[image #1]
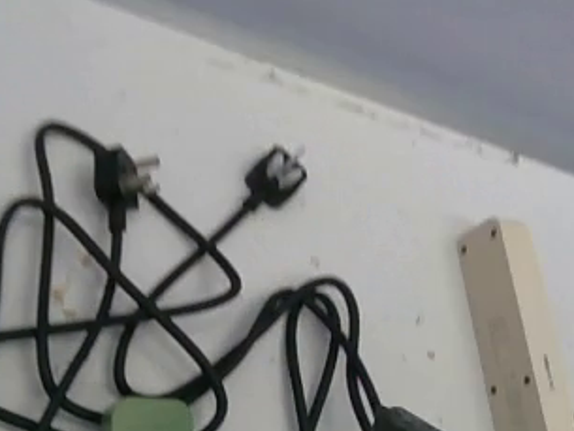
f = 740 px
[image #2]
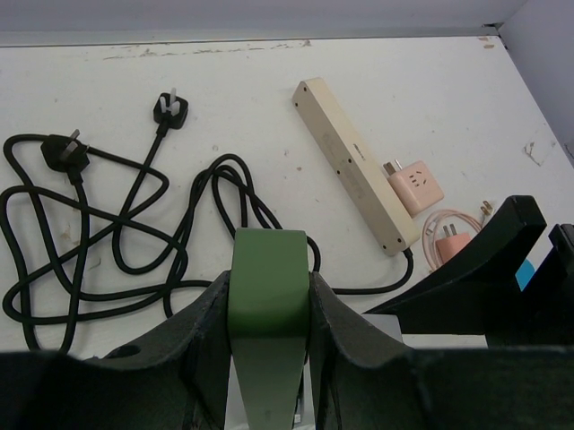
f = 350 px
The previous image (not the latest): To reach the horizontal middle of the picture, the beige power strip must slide left.
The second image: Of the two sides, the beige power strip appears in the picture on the right.
